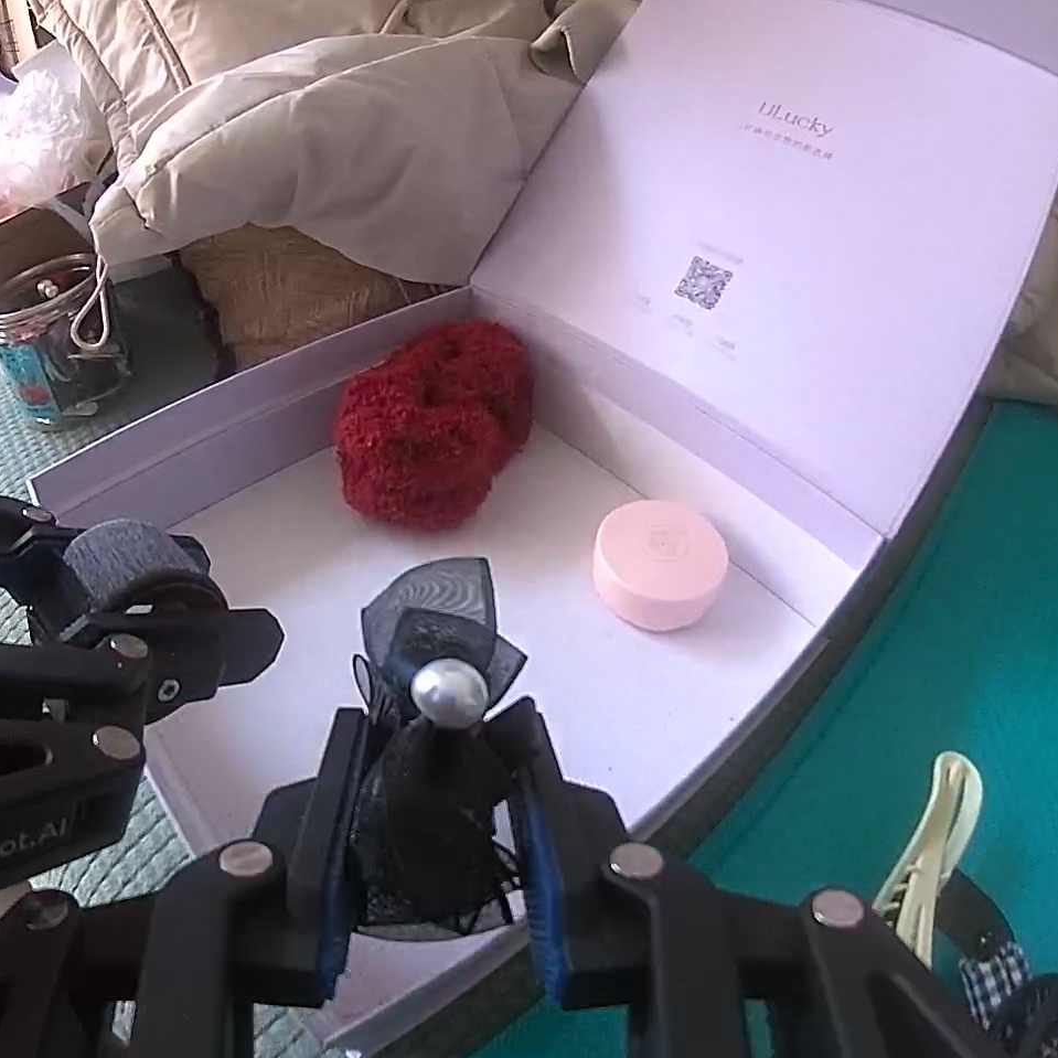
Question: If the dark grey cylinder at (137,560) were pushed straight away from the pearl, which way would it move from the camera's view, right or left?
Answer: Left

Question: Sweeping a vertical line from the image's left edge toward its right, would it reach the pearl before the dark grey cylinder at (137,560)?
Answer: No

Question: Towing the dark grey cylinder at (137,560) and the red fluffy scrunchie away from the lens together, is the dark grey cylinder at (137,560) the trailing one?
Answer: Yes

